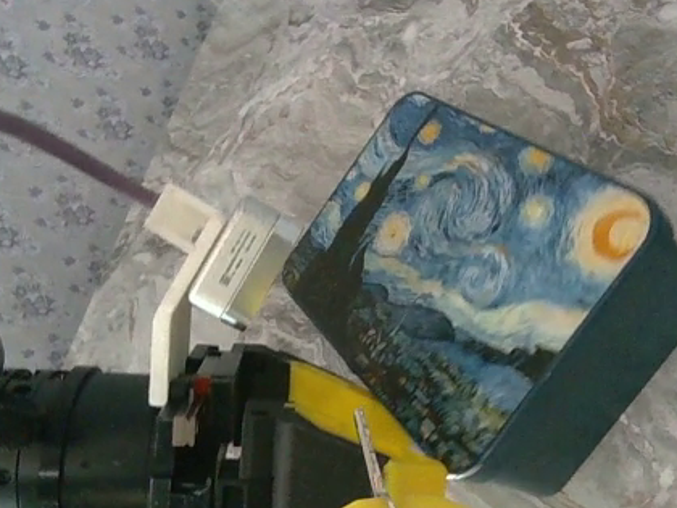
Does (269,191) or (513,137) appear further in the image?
(269,191)

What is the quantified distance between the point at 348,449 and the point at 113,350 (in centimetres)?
49.2

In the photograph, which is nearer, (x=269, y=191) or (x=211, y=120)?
(x=269, y=191)

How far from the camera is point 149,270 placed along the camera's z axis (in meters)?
0.65

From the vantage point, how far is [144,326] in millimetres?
606

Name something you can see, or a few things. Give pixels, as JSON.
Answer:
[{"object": "thin metal blade", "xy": [368, 450]}]

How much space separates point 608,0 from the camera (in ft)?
1.21

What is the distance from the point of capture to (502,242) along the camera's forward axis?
257 millimetres

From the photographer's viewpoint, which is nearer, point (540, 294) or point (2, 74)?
point (540, 294)

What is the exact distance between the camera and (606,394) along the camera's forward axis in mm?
248

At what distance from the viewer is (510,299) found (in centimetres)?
24.3

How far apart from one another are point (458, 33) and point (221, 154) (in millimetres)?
277

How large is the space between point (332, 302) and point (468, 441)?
0.11 m

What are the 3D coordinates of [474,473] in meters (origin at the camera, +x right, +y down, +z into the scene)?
(0.050, 0.081, 0.225)

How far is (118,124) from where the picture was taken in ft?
2.65

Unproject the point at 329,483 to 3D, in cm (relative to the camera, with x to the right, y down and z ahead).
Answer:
(-0.3, 7.0, 19.0)

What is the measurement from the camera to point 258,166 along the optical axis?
57.6 centimetres

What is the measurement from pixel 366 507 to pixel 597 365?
0.575 feet
